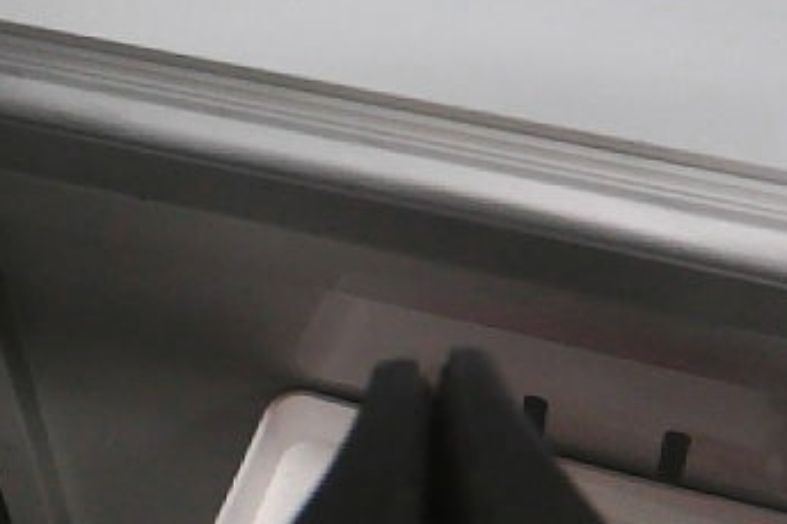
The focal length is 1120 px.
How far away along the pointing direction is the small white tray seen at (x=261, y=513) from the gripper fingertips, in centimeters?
17.1 cm
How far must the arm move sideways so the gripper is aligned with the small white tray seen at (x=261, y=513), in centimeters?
left 5.1 cm
